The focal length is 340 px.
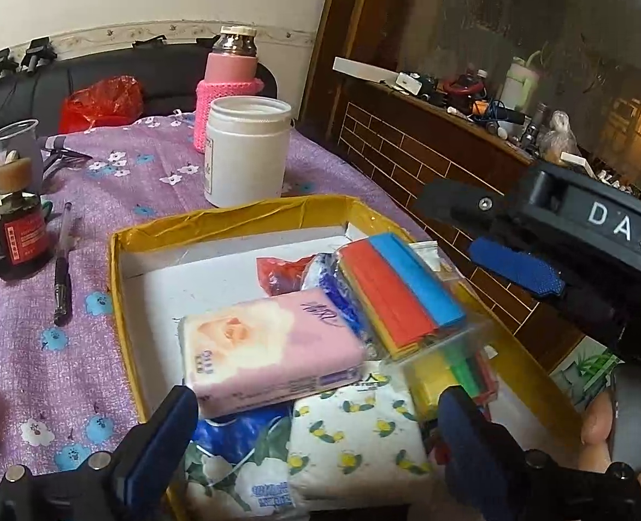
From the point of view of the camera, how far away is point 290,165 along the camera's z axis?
0.43 m

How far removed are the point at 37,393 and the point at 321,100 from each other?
1.56 metres

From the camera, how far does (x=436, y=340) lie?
6.20 inches

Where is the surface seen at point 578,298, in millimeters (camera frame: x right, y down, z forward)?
(136, 16, 138)

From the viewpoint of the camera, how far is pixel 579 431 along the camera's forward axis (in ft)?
0.53

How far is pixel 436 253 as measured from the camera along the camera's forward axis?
0.845ft

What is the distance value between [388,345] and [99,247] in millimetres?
250

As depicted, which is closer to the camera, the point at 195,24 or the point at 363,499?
the point at 363,499

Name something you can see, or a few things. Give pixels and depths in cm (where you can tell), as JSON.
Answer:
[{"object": "white jar", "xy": [245, 152], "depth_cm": 29.7}, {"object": "yellow-walled box", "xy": [232, 216], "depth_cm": 26.6}, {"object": "blue floral pack", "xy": [232, 453], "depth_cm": 12.3}, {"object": "white lemon-print pack", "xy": [358, 443], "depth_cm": 11.2}, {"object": "purple cloth", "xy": [19, 322]}, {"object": "pink tissue pack", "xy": [270, 349], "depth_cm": 13.5}]

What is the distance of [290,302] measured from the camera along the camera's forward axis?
0.16 meters

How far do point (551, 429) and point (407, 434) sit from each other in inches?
6.38

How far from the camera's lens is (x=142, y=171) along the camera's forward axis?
0.37 meters

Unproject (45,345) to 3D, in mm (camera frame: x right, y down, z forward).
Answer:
(-186, 51, 164)

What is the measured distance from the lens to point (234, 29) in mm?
349

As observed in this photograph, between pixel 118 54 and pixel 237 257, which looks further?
pixel 118 54

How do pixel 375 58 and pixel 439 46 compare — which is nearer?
pixel 439 46

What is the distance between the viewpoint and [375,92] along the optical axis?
42.68 inches

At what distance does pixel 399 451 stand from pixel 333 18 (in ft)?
5.45
